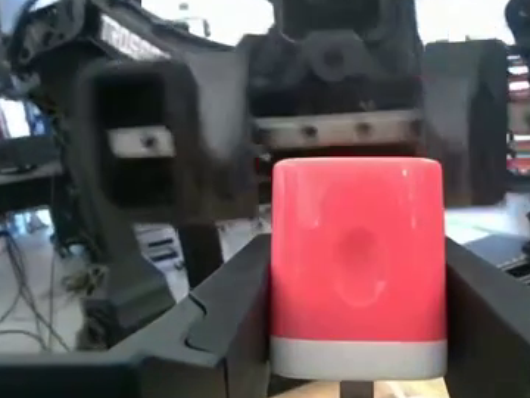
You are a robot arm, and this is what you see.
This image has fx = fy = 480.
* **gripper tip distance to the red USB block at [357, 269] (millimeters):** 24
